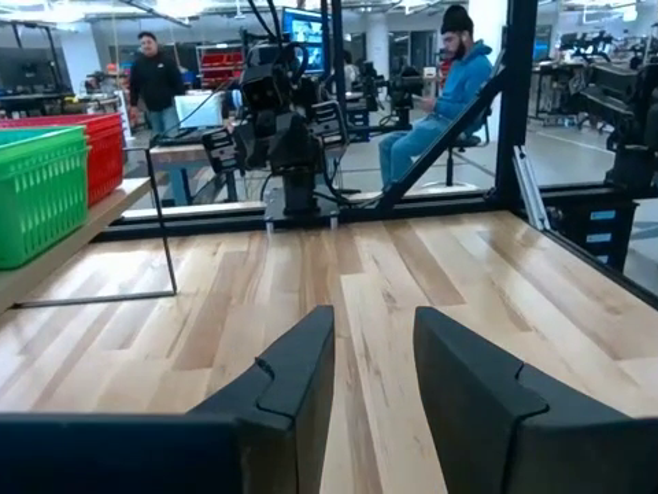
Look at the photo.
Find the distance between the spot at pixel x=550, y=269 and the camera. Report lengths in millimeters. Looks like 552 mm.
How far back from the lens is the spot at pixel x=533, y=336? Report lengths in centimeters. About 41.9 cm.
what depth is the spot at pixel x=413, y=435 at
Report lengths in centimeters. Its depth is about 31.7 cm.
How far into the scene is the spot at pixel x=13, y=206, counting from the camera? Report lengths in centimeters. 25.7 cm.
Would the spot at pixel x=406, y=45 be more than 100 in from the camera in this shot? Yes
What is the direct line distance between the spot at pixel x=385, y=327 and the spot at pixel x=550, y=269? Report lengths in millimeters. ~248 mm
